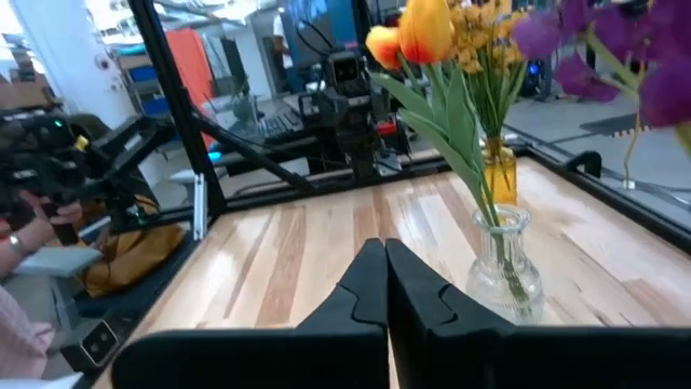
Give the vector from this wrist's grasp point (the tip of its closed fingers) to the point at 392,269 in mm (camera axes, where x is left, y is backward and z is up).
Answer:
(0, 25, 1)

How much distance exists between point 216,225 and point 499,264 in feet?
2.053

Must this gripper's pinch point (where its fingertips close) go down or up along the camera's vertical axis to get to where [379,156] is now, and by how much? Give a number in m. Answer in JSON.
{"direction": "up", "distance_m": 0.116}

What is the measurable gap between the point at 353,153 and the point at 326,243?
0.259 metres

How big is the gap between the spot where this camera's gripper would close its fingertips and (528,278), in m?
0.266

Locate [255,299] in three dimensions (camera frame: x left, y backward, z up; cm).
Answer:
(13.6, -50.0, -14.9)

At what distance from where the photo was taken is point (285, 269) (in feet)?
1.820

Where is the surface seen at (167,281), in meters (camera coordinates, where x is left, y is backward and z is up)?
(0.311, -0.592, -0.145)

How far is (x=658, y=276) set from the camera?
392mm

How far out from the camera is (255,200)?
2.714 ft

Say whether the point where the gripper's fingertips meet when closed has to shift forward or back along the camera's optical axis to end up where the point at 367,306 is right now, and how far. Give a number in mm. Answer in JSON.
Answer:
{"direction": "back", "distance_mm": 44}

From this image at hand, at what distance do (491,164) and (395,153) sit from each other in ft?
1.052

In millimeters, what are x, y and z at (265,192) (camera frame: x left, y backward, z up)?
(208, -855, 8)

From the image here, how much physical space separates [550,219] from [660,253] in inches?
5.39

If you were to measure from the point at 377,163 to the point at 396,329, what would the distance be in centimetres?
75.3

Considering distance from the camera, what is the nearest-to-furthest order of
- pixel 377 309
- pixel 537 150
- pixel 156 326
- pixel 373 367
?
pixel 373 367 → pixel 377 309 → pixel 156 326 → pixel 537 150

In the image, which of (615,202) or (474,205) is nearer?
(615,202)

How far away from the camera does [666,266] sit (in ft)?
1.320

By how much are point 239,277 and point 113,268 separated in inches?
31.87

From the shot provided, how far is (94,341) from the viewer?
0.420 metres

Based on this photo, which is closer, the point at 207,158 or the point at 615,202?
the point at 615,202

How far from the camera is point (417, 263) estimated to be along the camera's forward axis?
87 mm

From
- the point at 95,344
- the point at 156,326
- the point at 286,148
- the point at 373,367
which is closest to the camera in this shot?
the point at 373,367

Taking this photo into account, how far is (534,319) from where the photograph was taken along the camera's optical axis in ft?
1.082

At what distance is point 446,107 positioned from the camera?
0.295 m

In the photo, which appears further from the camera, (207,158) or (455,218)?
(207,158)

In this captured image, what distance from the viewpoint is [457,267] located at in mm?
477
